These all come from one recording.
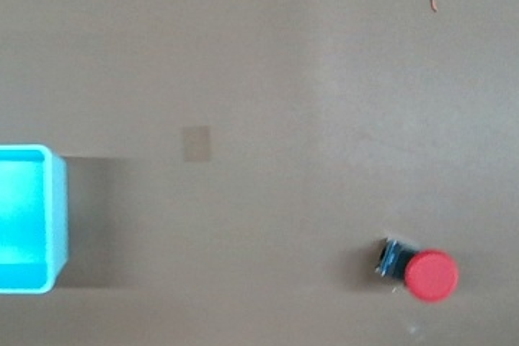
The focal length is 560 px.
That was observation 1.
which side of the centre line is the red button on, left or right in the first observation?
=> right
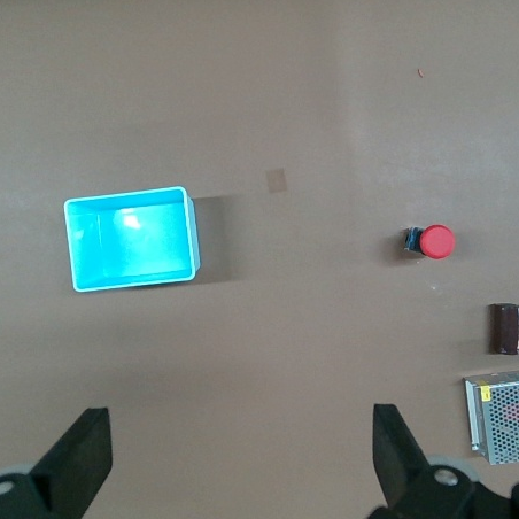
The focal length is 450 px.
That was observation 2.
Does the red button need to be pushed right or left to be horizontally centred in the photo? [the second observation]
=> left
